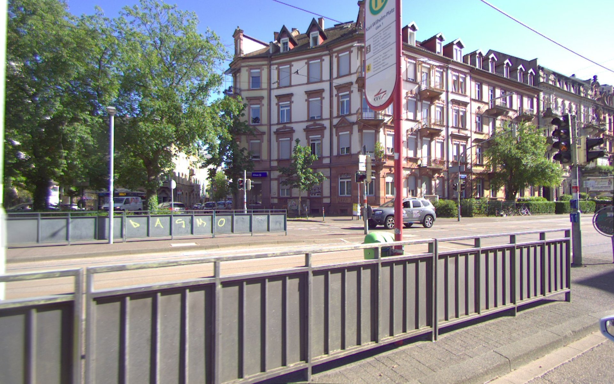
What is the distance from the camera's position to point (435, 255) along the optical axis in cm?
836

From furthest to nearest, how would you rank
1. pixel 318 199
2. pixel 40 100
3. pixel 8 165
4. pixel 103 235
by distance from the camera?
pixel 318 199 → pixel 8 165 → pixel 40 100 → pixel 103 235

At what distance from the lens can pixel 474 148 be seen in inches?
1433

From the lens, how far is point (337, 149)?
97.8 ft

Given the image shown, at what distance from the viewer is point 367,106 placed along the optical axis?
3.30 meters

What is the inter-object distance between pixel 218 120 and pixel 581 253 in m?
16.0

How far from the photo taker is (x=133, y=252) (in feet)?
28.3

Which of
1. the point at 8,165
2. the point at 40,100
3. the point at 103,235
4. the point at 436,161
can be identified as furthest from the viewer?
the point at 436,161

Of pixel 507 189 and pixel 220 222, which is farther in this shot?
pixel 507 189

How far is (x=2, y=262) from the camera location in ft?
23.9

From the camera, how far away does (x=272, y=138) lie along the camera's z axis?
32.7 meters

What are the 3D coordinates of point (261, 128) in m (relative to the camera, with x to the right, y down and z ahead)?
(-5.03, -6.63, 32.88)

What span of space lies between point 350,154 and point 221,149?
1180 centimetres

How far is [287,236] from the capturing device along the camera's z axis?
11.8 meters

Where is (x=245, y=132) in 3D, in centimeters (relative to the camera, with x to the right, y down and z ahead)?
(-670, -622, 3283)

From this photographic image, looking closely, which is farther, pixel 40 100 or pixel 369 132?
pixel 369 132

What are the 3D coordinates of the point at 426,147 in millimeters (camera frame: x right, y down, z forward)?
(12007, -4624, 32389)

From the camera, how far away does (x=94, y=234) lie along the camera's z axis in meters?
9.79

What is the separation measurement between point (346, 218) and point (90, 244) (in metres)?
17.9

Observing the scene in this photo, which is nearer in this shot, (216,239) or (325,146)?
(216,239)

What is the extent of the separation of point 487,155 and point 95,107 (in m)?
35.8

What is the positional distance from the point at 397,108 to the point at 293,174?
978 inches

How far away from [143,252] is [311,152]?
2450 centimetres
